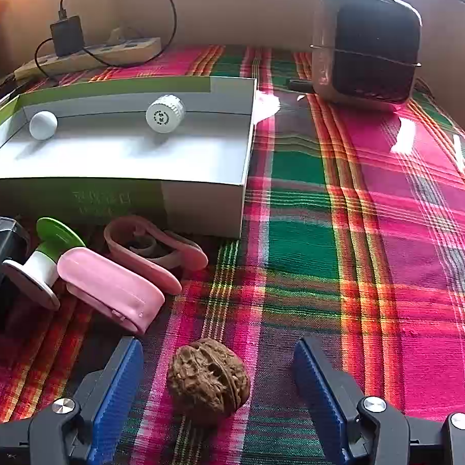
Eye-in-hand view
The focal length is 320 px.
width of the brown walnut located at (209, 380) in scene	2.8 cm
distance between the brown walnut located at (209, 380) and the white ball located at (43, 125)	25.2 cm
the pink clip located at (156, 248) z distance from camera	14.3 cm
